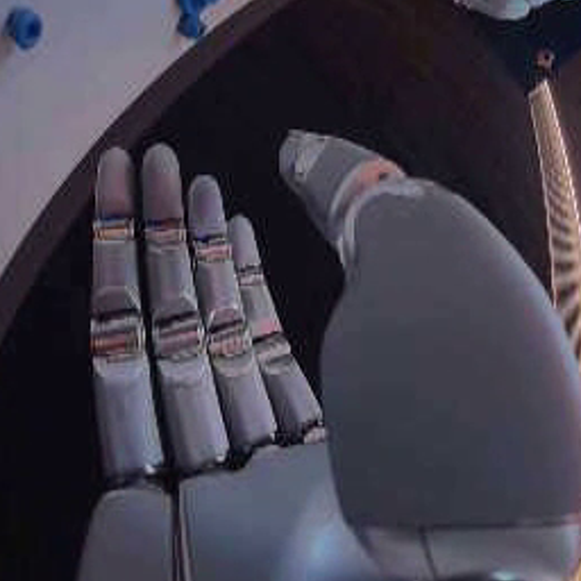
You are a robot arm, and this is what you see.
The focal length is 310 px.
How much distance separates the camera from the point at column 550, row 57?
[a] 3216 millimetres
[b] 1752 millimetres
[b]
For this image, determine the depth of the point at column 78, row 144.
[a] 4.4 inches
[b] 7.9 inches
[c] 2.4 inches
[b]
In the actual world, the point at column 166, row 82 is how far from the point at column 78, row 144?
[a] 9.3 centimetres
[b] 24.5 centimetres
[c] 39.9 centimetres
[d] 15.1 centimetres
[d]
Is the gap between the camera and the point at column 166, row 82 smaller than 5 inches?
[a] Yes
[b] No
[b]
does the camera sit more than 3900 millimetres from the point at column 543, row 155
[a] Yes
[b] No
[b]
